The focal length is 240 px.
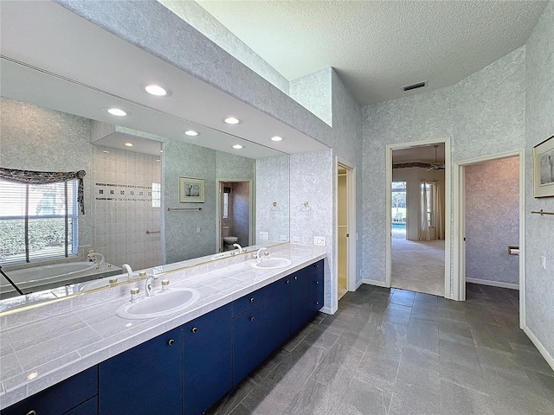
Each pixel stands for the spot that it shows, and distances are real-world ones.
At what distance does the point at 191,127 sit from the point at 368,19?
78.9 inches

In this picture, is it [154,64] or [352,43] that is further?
[352,43]

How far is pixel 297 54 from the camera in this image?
288 centimetres

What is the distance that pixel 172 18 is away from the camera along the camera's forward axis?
1.25 m

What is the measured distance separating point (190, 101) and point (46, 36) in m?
0.75

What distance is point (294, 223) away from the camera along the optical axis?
3461 millimetres

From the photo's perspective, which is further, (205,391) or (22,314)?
(205,391)

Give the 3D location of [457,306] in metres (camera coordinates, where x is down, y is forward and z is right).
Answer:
(1.42, 3.43, 2.58)

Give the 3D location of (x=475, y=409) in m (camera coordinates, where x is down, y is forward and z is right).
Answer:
(1.46, 1.73, 1.43)

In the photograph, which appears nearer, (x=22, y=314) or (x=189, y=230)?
(x=22, y=314)

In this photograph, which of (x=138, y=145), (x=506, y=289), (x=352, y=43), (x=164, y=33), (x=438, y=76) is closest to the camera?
(x=164, y=33)

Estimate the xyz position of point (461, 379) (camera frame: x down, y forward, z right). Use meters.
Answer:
(1.45, 2.01, 1.55)

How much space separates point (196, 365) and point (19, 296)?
3.52ft

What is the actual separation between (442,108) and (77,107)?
4595mm

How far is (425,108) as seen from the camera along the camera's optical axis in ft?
12.9

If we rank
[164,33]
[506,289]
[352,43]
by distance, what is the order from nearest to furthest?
[164,33] < [352,43] < [506,289]

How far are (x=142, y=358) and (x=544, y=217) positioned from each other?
11.7 ft

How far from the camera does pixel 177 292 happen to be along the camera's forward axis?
5.97 feet

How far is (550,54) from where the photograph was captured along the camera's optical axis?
7.25 ft

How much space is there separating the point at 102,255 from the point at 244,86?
1586 millimetres

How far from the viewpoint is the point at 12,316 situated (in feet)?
4.01

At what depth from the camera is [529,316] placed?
265 centimetres

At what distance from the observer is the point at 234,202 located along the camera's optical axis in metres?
2.73
